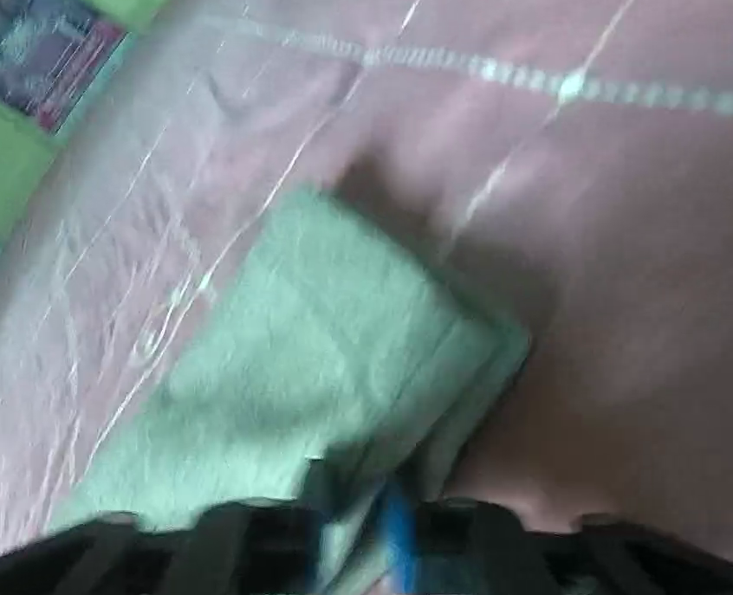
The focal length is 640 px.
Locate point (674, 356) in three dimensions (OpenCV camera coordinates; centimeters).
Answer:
(6.2, 1.1, 11.8)

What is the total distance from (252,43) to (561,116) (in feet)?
1.104

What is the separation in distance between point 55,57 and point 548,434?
1.868 metres

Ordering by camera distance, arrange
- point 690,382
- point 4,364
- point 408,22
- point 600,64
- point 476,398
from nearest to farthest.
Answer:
point 690,382 < point 476,398 < point 600,64 < point 408,22 < point 4,364

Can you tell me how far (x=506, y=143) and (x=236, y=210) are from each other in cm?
17.0

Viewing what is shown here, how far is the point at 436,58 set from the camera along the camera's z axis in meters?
0.249

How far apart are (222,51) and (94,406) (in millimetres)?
320

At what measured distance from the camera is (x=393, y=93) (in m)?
0.260

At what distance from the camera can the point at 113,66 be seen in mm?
1676

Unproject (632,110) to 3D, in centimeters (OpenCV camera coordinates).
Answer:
(7.1, -5.1, 15.7)

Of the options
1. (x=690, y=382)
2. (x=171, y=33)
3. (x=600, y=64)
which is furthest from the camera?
(x=171, y=33)

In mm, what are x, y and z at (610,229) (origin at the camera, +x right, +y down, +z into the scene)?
(58, -17, 145)

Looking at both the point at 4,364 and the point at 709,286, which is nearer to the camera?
the point at 709,286

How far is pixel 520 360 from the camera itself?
14.1 centimetres

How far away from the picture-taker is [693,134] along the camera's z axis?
0.453ft

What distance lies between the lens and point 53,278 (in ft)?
2.043

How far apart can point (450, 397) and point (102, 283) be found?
15.73 inches

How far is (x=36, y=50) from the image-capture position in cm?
155.6

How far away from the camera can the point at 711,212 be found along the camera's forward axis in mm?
126

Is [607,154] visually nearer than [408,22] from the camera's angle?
Yes

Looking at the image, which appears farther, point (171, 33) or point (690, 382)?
point (171, 33)

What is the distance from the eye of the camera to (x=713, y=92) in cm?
13.8

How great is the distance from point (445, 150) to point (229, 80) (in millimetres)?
289
